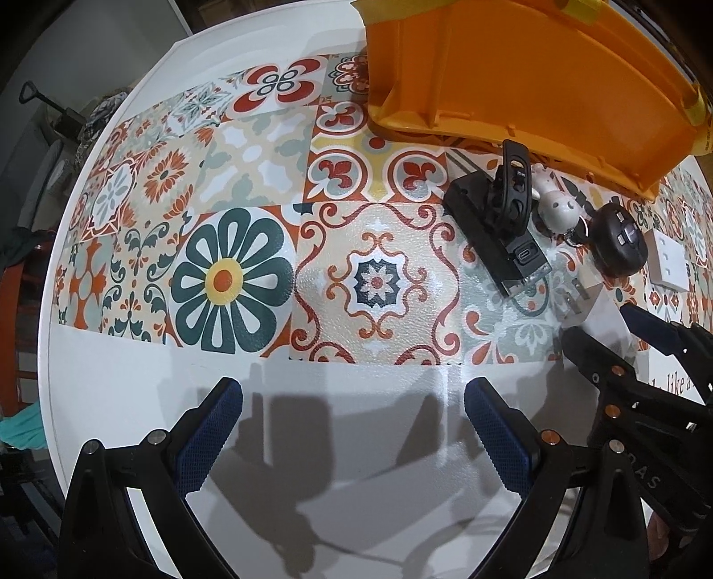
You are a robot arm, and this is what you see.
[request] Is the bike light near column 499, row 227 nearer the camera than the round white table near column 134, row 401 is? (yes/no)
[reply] Yes
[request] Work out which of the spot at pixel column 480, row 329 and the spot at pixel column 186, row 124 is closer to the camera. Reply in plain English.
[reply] Of the spot at pixel column 480, row 329 and the spot at pixel column 186, row 124, the camera is closer to the spot at pixel column 480, row 329.
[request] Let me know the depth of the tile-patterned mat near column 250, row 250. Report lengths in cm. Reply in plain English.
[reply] Relative to the camera, the tile-patterned mat near column 250, row 250 sits at a depth of 15.6 cm.
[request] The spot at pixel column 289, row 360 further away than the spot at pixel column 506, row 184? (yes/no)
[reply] Yes
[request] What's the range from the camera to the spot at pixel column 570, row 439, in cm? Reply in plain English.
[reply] The distance between the lens and the spot at pixel column 570, row 439 is 11.7 cm.
